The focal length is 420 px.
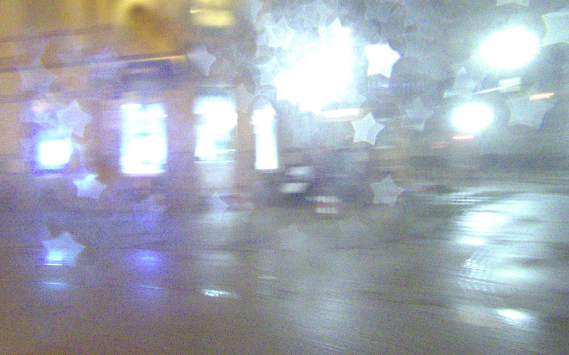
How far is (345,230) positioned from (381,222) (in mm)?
732

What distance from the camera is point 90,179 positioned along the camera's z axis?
1237 centimetres

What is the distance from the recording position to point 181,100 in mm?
11918

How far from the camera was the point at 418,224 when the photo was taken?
9.61m

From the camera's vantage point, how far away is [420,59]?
1002 cm

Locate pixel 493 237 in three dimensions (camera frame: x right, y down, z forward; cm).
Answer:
(369, 104, 801)

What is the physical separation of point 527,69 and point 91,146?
61972 millimetres

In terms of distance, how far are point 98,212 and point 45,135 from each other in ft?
12.1

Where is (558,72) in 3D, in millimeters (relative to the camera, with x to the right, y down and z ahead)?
(32196, -12204, 53072)

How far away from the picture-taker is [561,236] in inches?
319

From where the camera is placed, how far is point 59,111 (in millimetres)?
13333

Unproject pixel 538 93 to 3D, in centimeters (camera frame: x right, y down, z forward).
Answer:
(3136, -1021, 5557)

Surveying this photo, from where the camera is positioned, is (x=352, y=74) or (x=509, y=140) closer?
(x=352, y=74)

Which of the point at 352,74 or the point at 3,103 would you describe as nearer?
the point at 3,103

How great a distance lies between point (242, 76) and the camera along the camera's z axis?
12.6 m

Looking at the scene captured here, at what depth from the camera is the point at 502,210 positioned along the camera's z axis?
12.7m

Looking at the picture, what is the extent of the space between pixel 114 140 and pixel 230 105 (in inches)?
146

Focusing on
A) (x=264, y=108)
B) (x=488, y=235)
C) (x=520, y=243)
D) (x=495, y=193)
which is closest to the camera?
(x=520, y=243)

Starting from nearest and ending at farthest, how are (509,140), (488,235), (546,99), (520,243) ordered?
(520,243) < (488,235) < (546,99) < (509,140)

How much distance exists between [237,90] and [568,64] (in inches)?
1720

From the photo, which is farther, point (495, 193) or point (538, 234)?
point (495, 193)

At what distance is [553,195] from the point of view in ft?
52.7

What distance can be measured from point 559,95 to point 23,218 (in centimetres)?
5814
